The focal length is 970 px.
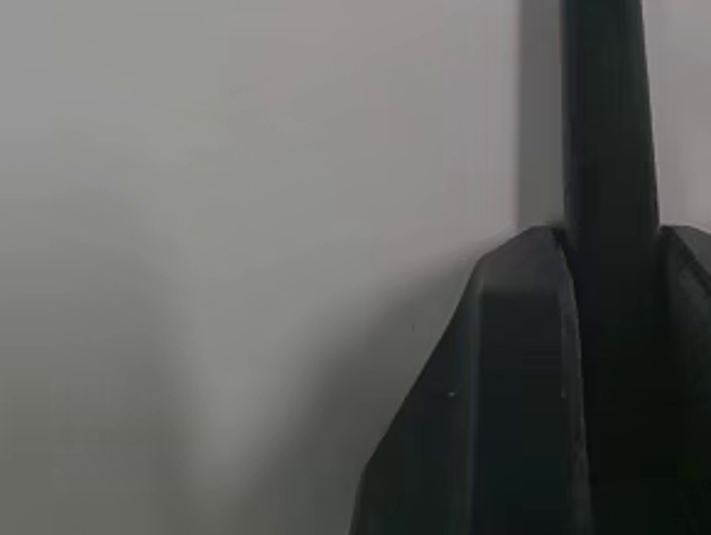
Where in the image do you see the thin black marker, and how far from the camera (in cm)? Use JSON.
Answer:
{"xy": [604, 11], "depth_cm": 10.2}

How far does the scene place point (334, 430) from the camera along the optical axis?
0.09 meters

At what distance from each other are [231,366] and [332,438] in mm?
12

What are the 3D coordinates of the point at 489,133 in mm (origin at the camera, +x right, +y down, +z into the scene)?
(15, -15, 104)

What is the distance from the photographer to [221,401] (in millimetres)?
96

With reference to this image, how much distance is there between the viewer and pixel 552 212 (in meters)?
0.10

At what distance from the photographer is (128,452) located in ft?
0.31

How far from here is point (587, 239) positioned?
91 millimetres

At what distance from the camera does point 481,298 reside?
0.253 feet

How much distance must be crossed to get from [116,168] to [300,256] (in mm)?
23

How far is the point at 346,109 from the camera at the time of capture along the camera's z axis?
0.354ft

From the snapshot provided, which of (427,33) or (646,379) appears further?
(427,33)

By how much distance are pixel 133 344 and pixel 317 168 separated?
0.03 m

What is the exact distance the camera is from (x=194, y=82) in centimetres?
11.2

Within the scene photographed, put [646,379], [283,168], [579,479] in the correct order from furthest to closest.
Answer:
1. [283,168]
2. [646,379]
3. [579,479]

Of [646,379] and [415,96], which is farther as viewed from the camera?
[415,96]

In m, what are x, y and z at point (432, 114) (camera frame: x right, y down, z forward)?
(0.009, -0.017, 0.106)
